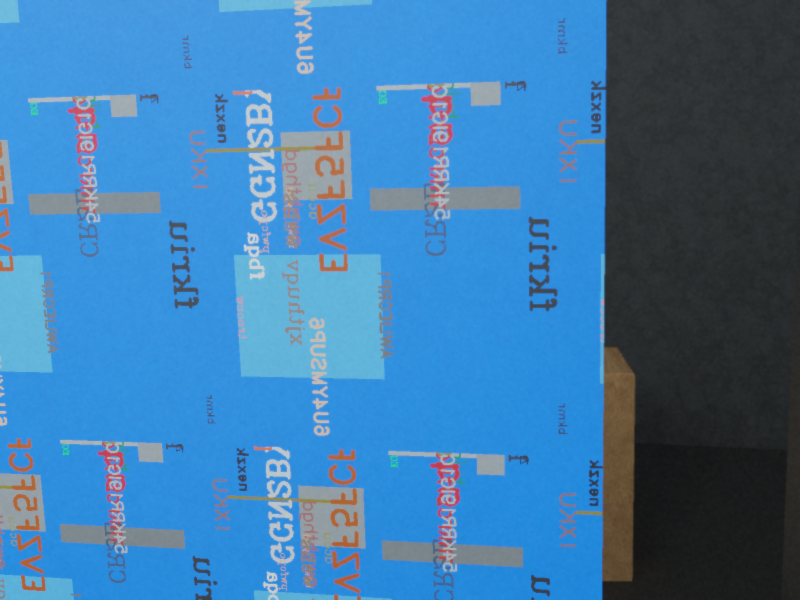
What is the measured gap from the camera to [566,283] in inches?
6.21

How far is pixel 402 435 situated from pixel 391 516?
0.015 m

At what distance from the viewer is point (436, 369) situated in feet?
0.539

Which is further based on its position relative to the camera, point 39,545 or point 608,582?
point 608,582

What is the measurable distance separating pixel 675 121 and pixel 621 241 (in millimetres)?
403

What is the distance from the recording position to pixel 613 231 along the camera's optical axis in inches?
125.91

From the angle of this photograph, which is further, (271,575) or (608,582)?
(608,582)

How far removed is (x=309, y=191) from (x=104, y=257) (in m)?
0.038

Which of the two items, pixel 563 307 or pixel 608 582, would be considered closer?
pixel 563 307

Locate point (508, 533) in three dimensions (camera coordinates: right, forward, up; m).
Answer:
(0.018, 0.167, -0.039)

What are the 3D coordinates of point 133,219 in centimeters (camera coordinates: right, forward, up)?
(-4.5, 16.9, 1.4)

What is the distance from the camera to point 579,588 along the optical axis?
0.167m

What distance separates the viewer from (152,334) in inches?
6.79

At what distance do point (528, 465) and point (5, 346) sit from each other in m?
0.094

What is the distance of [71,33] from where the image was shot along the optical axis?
0.165 m

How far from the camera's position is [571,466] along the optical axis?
0.535ft

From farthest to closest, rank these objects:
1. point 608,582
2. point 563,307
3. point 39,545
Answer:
point 608,582, point 39,545, point 563,307

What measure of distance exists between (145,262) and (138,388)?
0.073ft

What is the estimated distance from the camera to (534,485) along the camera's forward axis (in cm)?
16.5

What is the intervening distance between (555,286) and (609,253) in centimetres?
312.6

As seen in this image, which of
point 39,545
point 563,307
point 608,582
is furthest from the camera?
point 608,582

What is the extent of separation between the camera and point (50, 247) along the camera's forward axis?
0.568ft

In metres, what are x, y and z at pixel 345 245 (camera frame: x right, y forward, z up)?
(-0.009, 0.163, 0.009)
